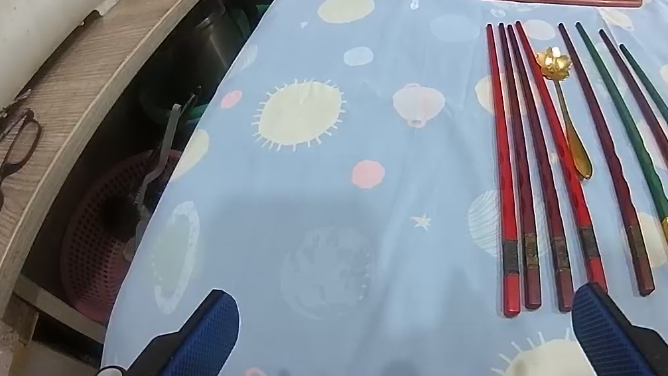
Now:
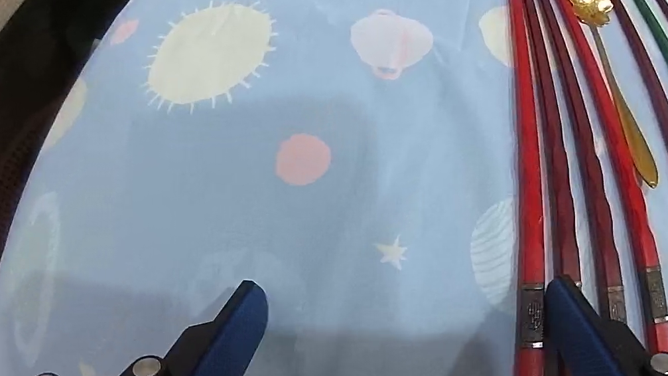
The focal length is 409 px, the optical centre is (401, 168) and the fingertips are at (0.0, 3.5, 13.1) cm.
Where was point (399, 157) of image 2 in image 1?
[424, 171]
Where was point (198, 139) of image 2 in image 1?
[300, 165]
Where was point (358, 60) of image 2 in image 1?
[398, 116]
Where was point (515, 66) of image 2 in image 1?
[495, 115]
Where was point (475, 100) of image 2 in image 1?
[470, 137]
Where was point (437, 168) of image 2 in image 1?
[447, 176]
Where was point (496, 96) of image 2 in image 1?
[484, 134]
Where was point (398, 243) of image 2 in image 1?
[425, 216]
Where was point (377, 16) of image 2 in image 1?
[408, 88]
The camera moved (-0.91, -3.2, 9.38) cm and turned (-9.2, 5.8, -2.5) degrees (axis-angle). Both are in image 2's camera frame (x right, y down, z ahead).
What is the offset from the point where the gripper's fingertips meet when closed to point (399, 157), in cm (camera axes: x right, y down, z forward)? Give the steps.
Match in image 1: (424, 171)
Lens distortion: small
Without the rotation = (424, 171) rotated by (9.2, -5.8, 2.5) degrees = (384, 105)
Parallax in y = 105 - 157 = -52 px
Pixels from centre = 105 - 168 = -63 px
Depth = (focal length · move down - pixels from centre · move ahead) / parallax = (409 · (-3.2) - (-63) · 9.38) / (-52) = (-1308.8 - (-590.94)) / (-52) = -717.86 / (-52) = 13.8 cm
Right of the camera = (x - centre x) · depth / focal length = (399 - 401) · 13.8 / 409 = -0.1 cm
Down from the camera = (y - centre y) · depth / focal length = (157 - 168) · 13.8 / 409 = -0.4 cm
Offset = (right, down, depth) - fingertips = (-0.1, -0.4, 13.8) - (0.0, 3.5, 13.1) = (-0.1, -3.9, 0.7) cm
Between the fingers? no
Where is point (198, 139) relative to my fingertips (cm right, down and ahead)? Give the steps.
Match in image 1: (300, 165)
Lens distortion: too large to triangulate
Depth by eye ≈ 14.2 cm
Right of the camera ≈ -7.8 cm
Down from the camera ≈ -1.1 cm
Offset = (right, down, depth) - fingertips = (-7.8, -1.1, 14.2) - (0.0, 3.5, 13.1) = (-7.8, -4.6, 1.1) cm
Between the fingers? no
